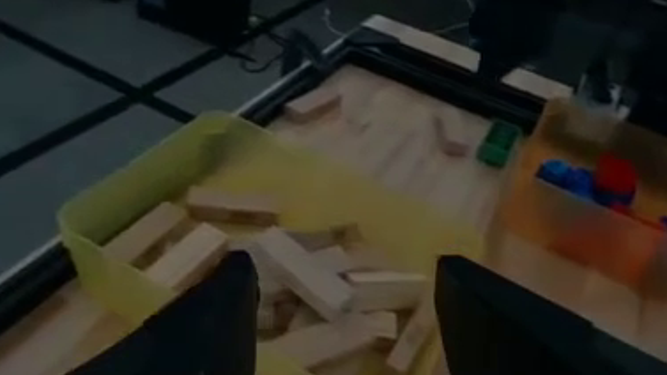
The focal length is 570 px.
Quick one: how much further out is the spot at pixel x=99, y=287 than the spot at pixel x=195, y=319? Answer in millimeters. About 304 mm
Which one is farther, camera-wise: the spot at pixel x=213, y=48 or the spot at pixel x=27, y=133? The spot at pixel x=213, y=48
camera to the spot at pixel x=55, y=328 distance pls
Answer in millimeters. About 374 mm
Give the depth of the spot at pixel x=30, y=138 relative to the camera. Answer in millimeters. About 1808 mm
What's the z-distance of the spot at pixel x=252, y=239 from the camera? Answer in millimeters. About 429 mm
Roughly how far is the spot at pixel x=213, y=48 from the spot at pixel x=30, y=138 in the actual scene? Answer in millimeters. About 958 mm
